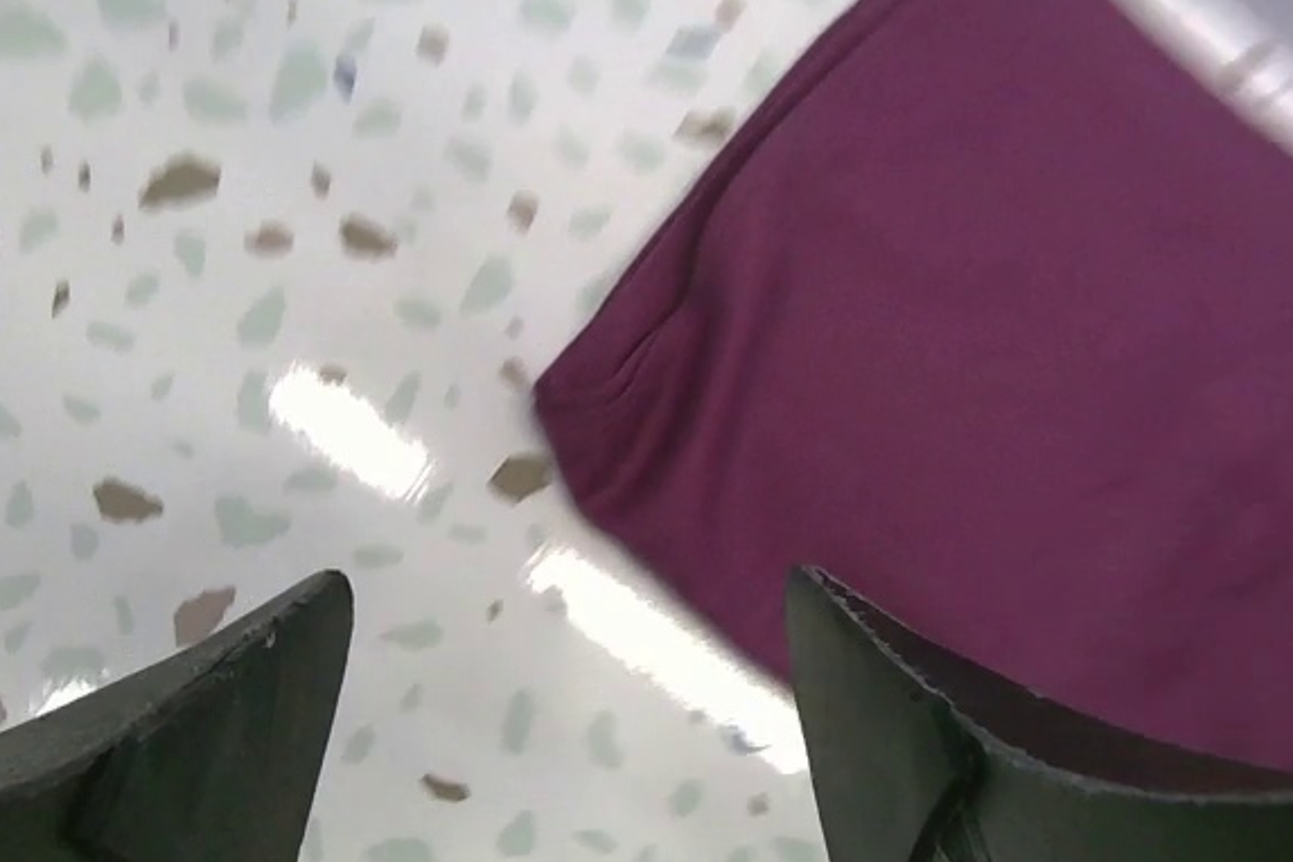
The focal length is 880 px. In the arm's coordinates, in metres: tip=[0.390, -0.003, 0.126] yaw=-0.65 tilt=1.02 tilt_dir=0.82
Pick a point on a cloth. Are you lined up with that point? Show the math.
Cloth: pixel (966, 346)
Spot straight below the gripper: (517, 584)
Error right in the image ~ 0.159 m
Error up in the image ~ 0.085 m
Image right, in the arm's axes = (cos(yaw), sin(yaw)) = (cos(-0.65), sin(-0.65)) = (0.796, -0.605)
Image up, in the arm's axes = (-sin(yaw), cos(yaw)) = (0.605, 0.796)
Move = error right * image right + error up * image up = 0.159 * (0.796, -0.605) + 0.085 * (0.605, 0.796) = (0.178, -0.029) m
Goal = tip + move = (0.390, -0.003) + (0.178, -0.029) = (0.568, -0.032) m
Distance to move = sqrt(0.178**2 + (-0.029)**2) = 0.180 m
Lined up (within 0.02 m)? 0.180 >= 0.02, so no
